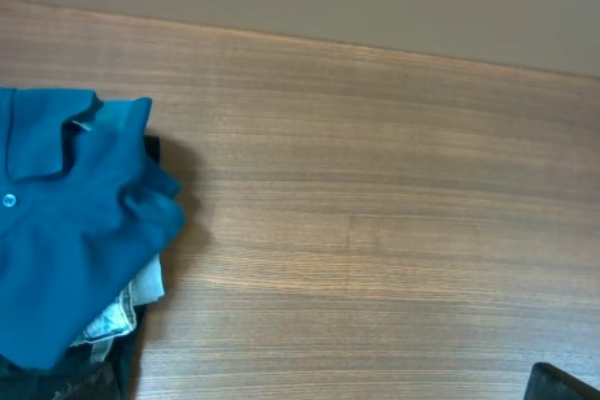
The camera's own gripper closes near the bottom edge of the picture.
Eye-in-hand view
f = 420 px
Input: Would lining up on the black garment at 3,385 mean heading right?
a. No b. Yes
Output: a
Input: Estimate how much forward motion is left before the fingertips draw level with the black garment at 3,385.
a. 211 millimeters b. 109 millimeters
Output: a
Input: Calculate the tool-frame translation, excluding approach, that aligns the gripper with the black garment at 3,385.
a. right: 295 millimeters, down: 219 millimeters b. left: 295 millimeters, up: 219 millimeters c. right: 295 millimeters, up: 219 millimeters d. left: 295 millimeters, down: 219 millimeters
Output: d
